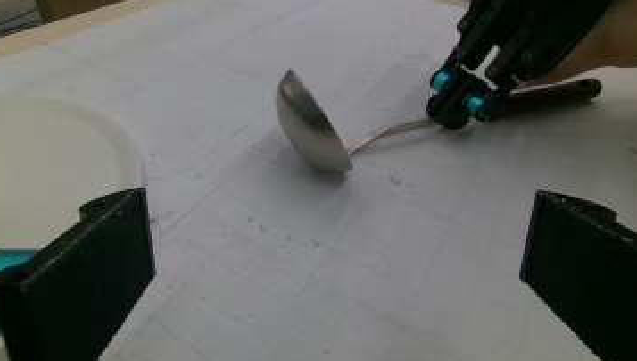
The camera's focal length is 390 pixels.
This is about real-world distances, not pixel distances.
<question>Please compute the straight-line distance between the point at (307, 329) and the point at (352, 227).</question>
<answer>0.066 metres</answer>
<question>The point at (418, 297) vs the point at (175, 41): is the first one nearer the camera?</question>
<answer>yes</answer>
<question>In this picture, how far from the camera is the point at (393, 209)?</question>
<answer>0.232 metres</answer>
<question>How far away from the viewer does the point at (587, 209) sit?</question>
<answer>0.082 metres</answer>
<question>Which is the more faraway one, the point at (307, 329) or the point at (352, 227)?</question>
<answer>the point at (352, 227)</answer>
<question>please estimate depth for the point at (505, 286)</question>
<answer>0.200 metres</answer>
